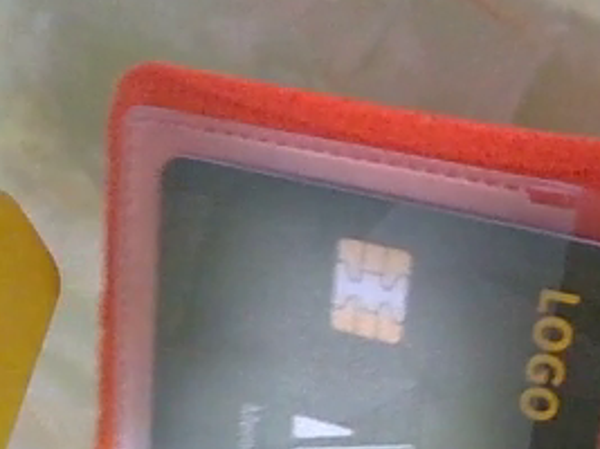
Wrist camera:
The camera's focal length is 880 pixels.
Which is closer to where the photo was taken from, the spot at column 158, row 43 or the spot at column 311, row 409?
spot at column 311, row 409
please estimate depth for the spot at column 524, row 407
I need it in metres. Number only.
0.091
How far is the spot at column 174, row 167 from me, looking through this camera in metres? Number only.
0.104
